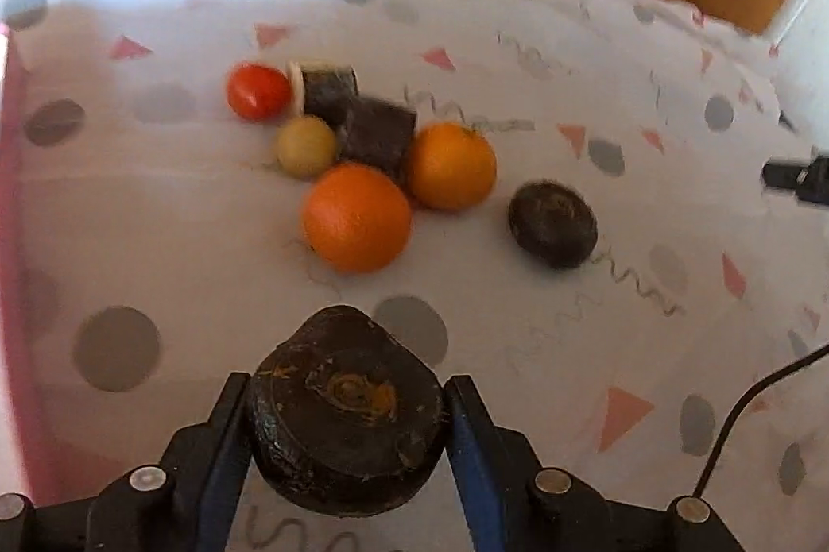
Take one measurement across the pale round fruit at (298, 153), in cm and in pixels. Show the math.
True size ≈ 2.6 cm
Opposite edges: (283, 170), (327, 125)
Size in the image = √((327 - 283)² + (170 - 125)²) = 63 px
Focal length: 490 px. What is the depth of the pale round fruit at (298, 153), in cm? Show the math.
Depth = focal length × true size / size in the image = 490 × 2.6 / 63 = 20.2 cm
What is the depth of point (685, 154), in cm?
29.7
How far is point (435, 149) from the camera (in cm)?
19.4
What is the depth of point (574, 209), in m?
0.205
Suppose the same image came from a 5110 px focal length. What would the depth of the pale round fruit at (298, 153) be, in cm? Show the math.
Depth = focal length × true size / size in the image = 5110 × 2.6 / 63 = 210.9 cm
